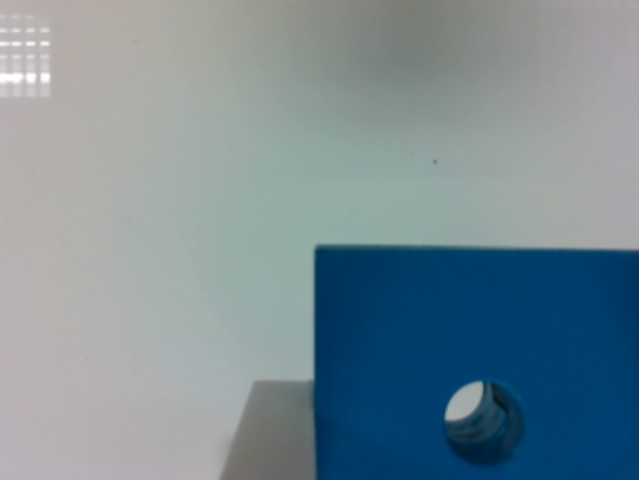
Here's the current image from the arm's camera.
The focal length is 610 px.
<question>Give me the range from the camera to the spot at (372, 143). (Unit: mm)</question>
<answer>It's roughly 277 millimetres from the lens.</answer>
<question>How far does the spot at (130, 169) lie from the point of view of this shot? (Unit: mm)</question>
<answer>About 277 millimetres.</answer>
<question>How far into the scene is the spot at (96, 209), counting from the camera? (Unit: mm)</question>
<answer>Looks like 278 millimetres.</answer>
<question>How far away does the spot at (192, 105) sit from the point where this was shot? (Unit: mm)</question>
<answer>The camera is 276 millimetres from the spot at (192, 105).</answer>
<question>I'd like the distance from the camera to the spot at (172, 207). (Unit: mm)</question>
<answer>278 millimetres or so.</answer>
